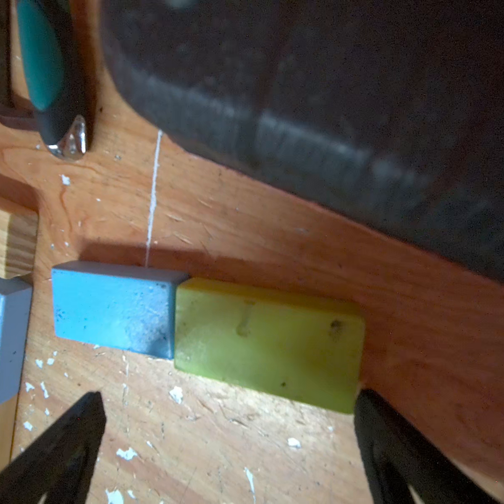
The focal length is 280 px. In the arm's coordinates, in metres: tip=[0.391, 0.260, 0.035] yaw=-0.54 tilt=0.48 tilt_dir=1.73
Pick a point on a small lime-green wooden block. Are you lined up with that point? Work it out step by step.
Small lime-green wooden block: at (274, 342)
Going straight down, the gripper lands at: (246, 378)
Gap right in the image ≈ 0.014 m
Gap up in the image ≈ 0.022 m
Image right, in the arm's axes = (cos(yaw), sin(yaw)) = (cos(-0.54), sin(-0.54)) = (0.858, -0.514)
Image up, in the arm's axes = (-sin(yaw), cos(yaw)) = (0.514, 0.858)
Move = gap right × image right + gap up × image up = 0.014 × (0.858, -0.514) + 0.022 × (0.514, 0.858) = (0.023, 0.012) m
Target = tip + move = (0.391, 0.260) + (0.023, 0.012) = (0.414, 0.272) m
Length of the move = √(0.023² + 0.012²) = 0.026 m
Lined up (within 0.02 m)? 0.026 ≥ 0.02, so no
